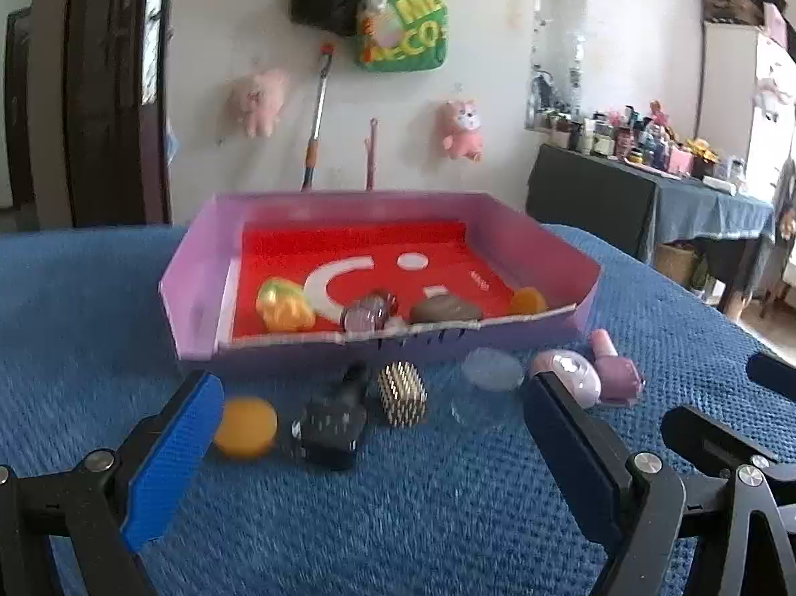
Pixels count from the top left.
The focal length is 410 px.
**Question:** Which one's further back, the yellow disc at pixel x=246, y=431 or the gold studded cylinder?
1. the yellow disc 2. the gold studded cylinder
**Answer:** 2

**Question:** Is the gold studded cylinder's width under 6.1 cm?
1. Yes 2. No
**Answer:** 1

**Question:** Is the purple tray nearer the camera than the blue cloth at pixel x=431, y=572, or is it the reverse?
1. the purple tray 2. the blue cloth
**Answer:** 2

